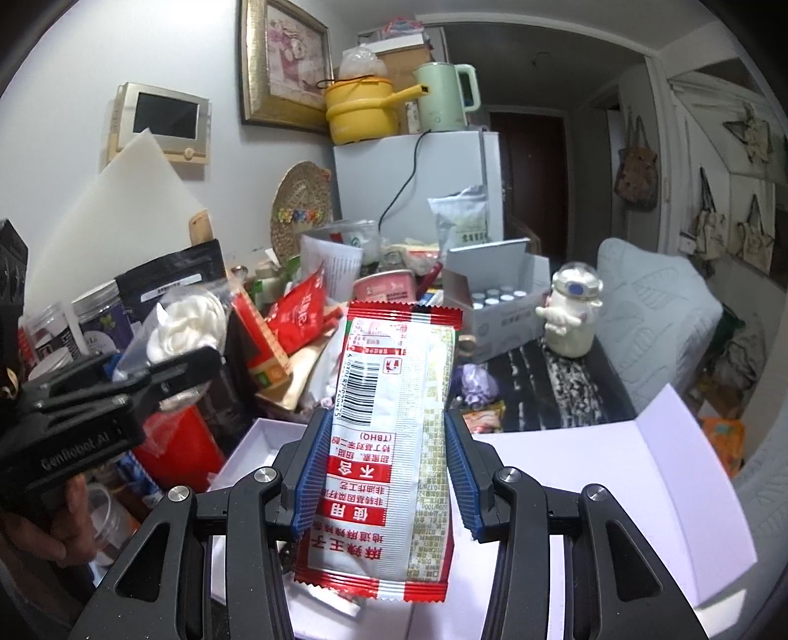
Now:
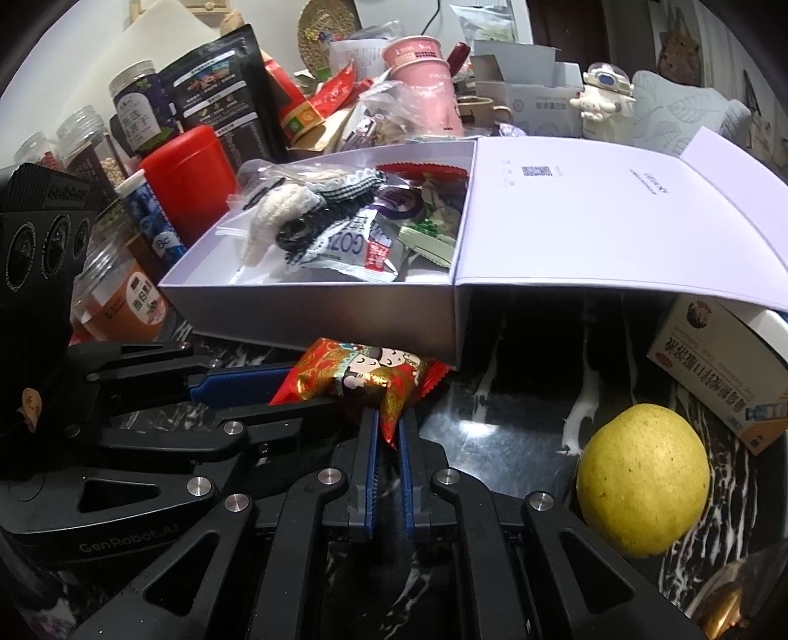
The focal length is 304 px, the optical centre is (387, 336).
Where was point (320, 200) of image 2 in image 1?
hidden
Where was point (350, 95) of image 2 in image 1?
[318, 330]
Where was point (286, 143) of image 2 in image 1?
[255, 391]
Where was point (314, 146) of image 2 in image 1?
[282, 401]
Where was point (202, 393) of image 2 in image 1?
moved
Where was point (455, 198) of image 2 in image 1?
hidden
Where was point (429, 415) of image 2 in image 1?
out of view
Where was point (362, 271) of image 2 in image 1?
[339, 602]
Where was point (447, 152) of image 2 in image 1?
hidden
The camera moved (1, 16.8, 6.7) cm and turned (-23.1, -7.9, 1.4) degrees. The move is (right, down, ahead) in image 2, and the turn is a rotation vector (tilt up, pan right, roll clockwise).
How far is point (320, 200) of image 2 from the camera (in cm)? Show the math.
Match in image 1: hidden, so can't triangulate
Depth by eye ≈ 20.2 cm
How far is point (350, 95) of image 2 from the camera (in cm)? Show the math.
Match in image 1: (318, 330)
Lens distortion: too large to triangulate
Depth by eye ≈ 32.8 cm
